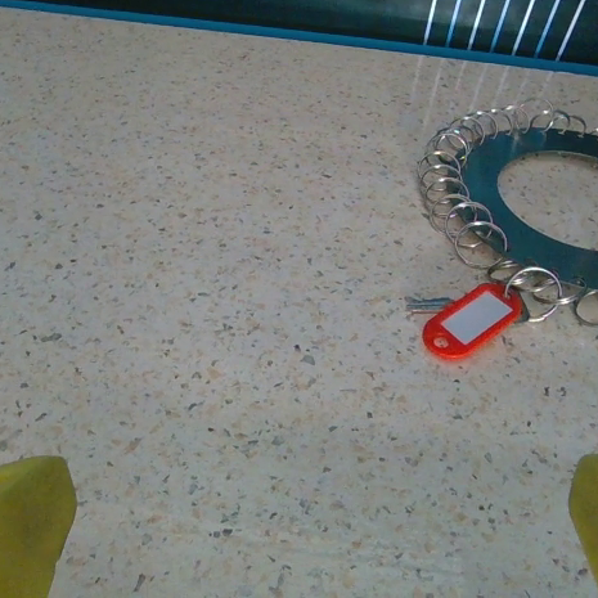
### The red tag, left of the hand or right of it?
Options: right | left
right

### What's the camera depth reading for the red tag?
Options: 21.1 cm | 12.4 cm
21.1 cm

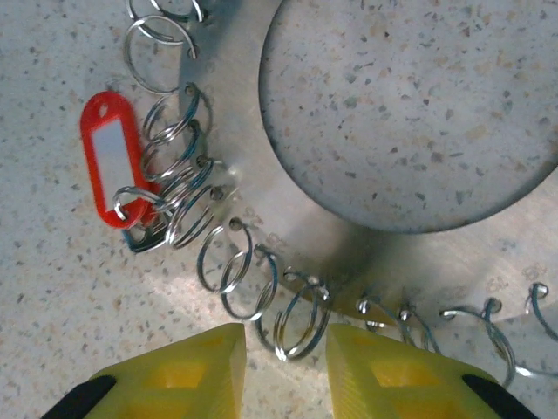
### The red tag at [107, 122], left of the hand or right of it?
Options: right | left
left

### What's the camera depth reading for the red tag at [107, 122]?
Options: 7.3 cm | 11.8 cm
11.8 cm

